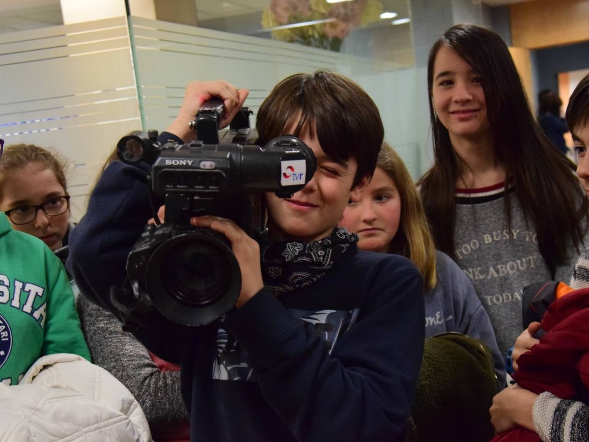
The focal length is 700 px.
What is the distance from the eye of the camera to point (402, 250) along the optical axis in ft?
5.79

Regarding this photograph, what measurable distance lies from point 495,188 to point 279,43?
1.25 metres

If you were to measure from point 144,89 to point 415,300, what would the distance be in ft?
5.28

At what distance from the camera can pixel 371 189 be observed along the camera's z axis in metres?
1.76

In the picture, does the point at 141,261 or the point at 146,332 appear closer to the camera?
the point at 141,261

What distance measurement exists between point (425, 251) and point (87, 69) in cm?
141

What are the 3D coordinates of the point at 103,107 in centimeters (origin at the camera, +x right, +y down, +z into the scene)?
(-66, -39, 246)

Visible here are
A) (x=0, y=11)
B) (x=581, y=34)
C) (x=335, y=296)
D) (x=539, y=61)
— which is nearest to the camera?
(x=335, y=296)

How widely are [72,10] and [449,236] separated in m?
1.54

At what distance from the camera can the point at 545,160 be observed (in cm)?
183

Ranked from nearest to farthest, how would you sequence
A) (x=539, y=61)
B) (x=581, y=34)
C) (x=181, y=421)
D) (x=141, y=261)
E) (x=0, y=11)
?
(x=141, y=261) → (x=181, y=421) → (x=0, y=11) → (x=581, y=34) → (x=539, y=61)

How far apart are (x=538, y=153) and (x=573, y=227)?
214 mm

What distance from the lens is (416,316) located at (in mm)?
1036

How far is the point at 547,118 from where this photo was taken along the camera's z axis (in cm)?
547

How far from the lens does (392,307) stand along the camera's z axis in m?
1.02

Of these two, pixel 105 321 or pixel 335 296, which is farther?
pixel 105 321

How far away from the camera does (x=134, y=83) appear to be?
2391 millimetres

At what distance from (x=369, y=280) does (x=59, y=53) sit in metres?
1.80

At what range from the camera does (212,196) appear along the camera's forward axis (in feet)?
2.78

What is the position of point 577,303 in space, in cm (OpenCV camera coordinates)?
(43, 13, 107)

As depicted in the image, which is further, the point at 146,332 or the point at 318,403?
the point at 146,332

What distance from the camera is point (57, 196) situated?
187 centimetres

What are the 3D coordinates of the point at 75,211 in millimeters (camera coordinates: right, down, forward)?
(-790, -36, 2552)
